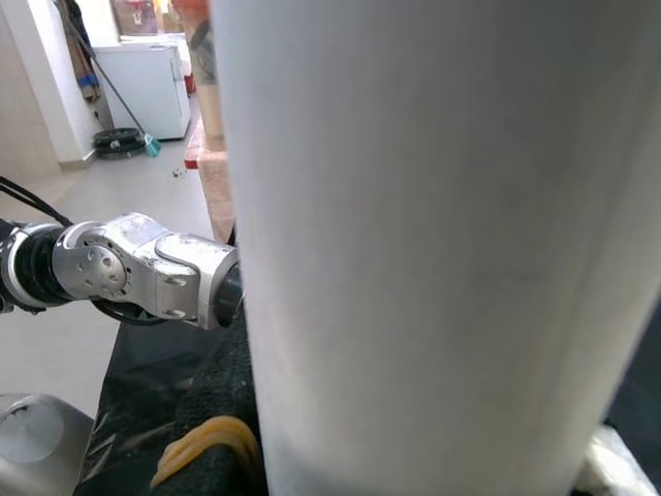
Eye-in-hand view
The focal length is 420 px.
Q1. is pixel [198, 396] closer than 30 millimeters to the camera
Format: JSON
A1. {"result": false}

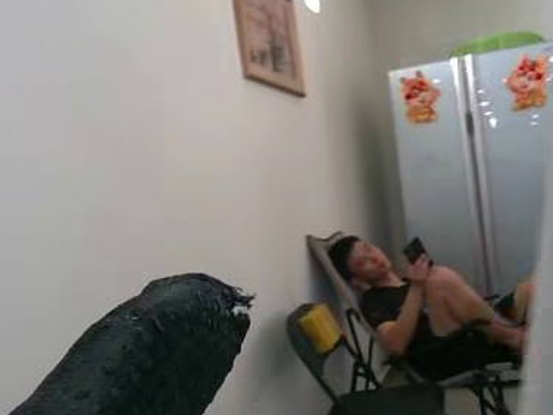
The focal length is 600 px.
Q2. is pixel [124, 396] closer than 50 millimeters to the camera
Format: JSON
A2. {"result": false}

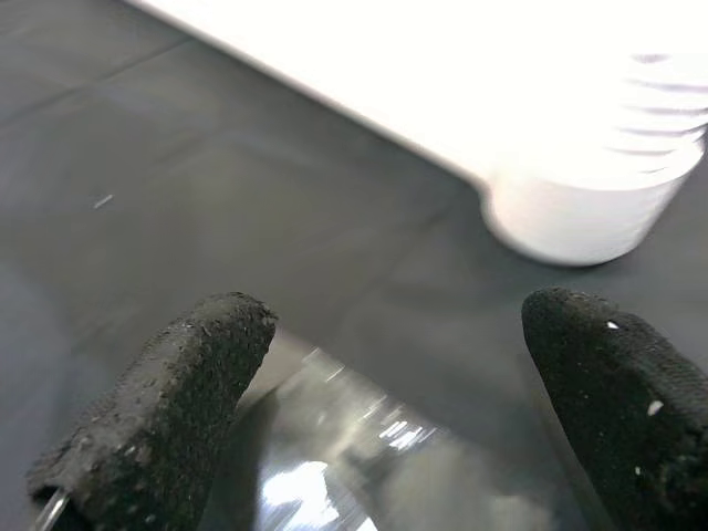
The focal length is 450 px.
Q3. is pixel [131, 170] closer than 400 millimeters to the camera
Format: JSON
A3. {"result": true}

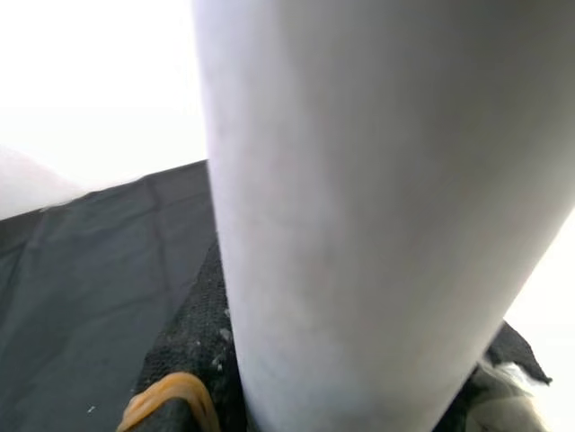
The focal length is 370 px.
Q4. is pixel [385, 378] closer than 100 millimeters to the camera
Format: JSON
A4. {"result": true}

